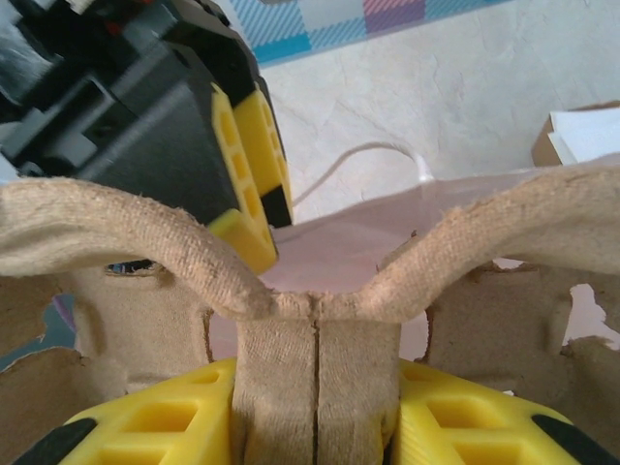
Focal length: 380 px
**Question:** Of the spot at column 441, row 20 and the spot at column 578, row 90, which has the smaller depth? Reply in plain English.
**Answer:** It's the spot at column 578, row 90.

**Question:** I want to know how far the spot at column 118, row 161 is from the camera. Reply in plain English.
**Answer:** 10.4 centimetres.

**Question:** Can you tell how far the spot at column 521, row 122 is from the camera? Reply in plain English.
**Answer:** I'd estimate 41.5 centimetres.

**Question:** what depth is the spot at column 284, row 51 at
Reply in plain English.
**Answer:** About 59.3 centimetres.

